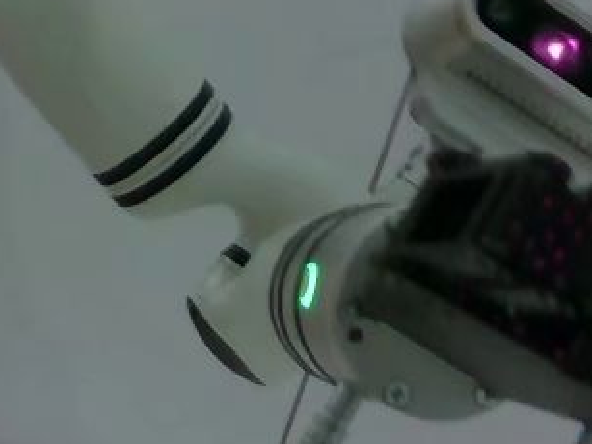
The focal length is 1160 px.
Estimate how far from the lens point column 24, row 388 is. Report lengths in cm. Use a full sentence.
Point column 24, row 388 has a depth from the camera of 76.1 centimetres.
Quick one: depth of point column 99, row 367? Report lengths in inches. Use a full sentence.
In this image, the depth of point column 99, row 367 is roughly 30.0 inches.
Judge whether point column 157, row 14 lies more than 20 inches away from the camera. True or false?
true
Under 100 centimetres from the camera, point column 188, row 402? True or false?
true
